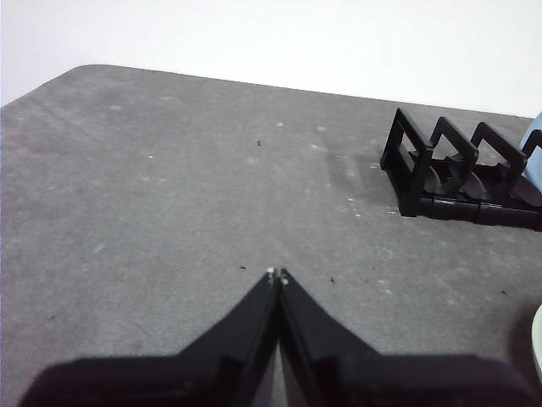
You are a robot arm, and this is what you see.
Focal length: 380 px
Point to the rack. (Use "none" if it's out of view.)
Answer: [461, 182]
Guess how far the spot at [67, 71] is from the lens. [inches] Number only.
Answer: 26.2
Which is closer: the spot at [123, 179], the spot at [417, 112]?
Answer: spot at [123, 179]
